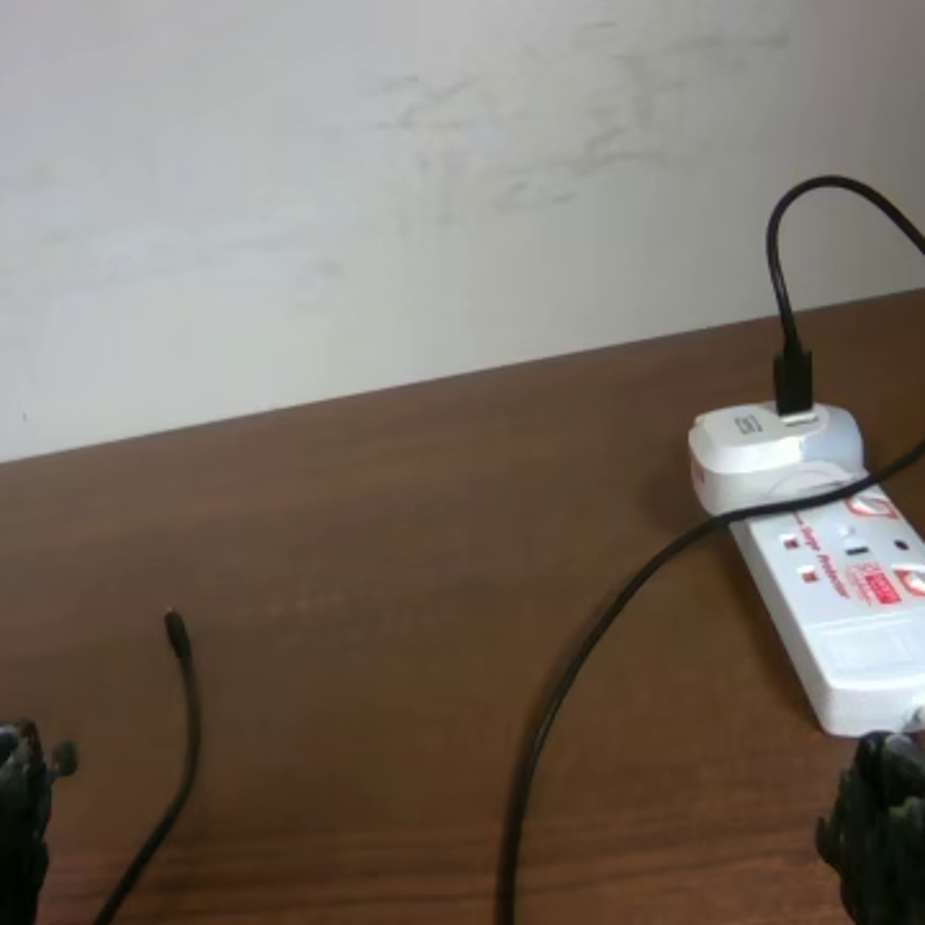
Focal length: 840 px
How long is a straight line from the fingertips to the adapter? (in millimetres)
~244 millimetres

